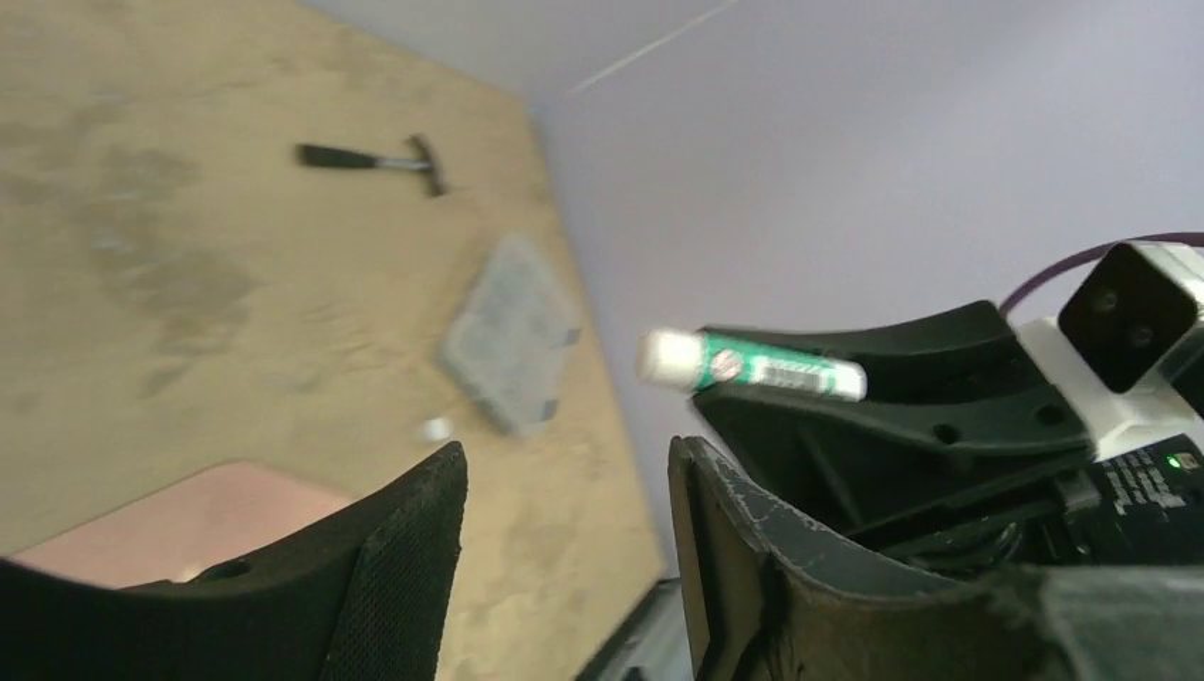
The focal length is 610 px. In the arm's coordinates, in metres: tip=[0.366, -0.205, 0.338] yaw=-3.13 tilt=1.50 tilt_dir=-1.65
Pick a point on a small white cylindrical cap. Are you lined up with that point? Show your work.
Small white cylindrical cap: at (670, 348)
Spot straight below the gripper: (37, 607)
Gap right in the picture ≈ 0.027 m
Gap up in the picture ≈ 0.040 m
Picture right, in the arm's axes = (cos(yaw), sin(yaw)) = (cos(-3.13), sin(-3.13)) = (-1.000, -0.012)
Picture up, in the arm's axes = (-sin(yaw), cos(yaw)) = (0.012, -1.000)
Move = gap right * picture right + gap up * picture up = 0.027 * (-1.000, -0.012) + 0.040 * (0.012, -1.000) = (-0.027, -0.040) m
New position = tip + move = (0.366, -0.205) + (-0.027, -0.040) = (0.339, -0.245) m
Length of the move = sqrt((-0.027)^2 + (-0.040)^2) = 0.048 m
Lined up (within 0.02 m)? 0.048 >= 0.02, so no
